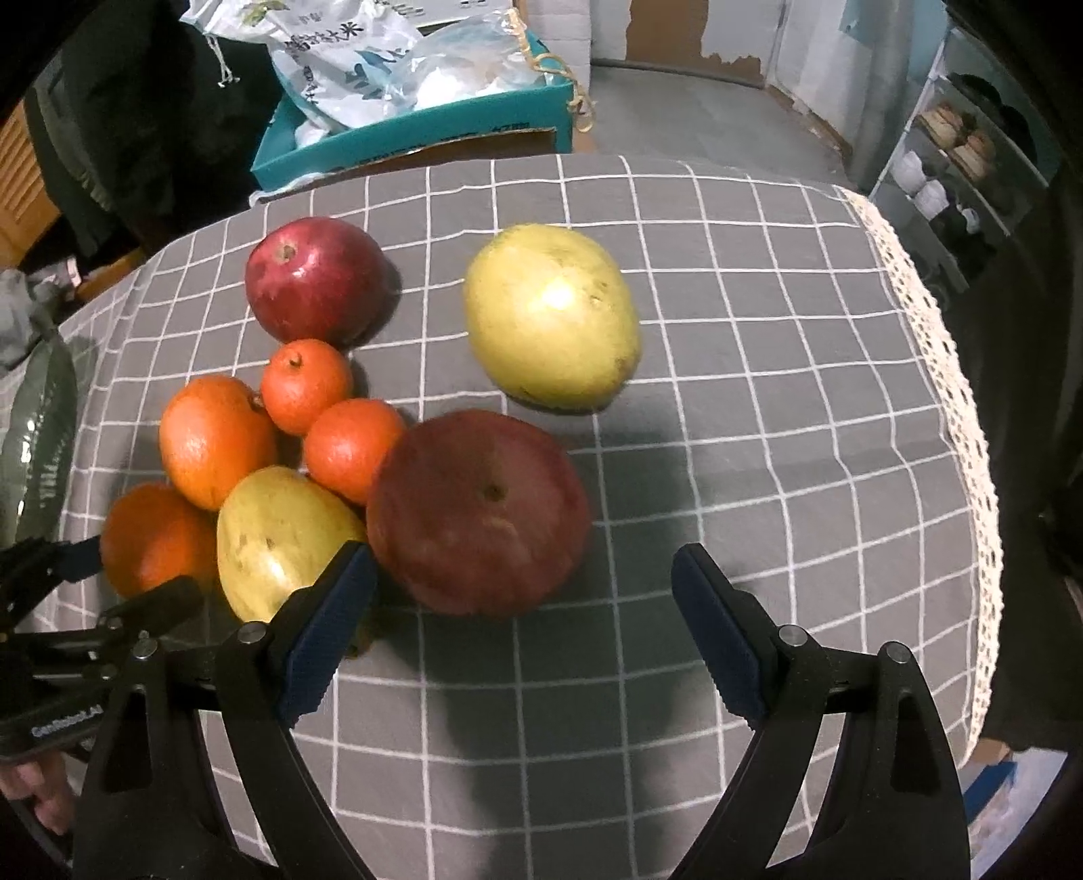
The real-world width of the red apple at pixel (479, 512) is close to 68 millimeters.
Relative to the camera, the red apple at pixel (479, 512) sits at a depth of 117 millimeters.
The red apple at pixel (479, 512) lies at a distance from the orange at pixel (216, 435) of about 117 millimeters.
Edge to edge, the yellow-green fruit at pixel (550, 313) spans 65 millimeters.
